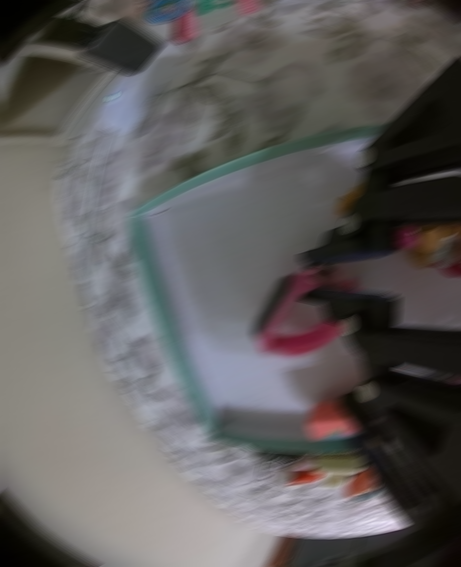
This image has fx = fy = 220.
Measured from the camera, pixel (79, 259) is 243mm away.
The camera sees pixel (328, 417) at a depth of 129mm.
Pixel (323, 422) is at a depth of 127mm.
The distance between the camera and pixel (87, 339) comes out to 273mm.
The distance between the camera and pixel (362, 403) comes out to 115mm.
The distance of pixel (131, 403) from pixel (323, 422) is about 323mm.
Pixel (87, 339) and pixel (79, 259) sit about 130mm from each other.
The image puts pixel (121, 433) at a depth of 268mm.
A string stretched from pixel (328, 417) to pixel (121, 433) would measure 366mm.
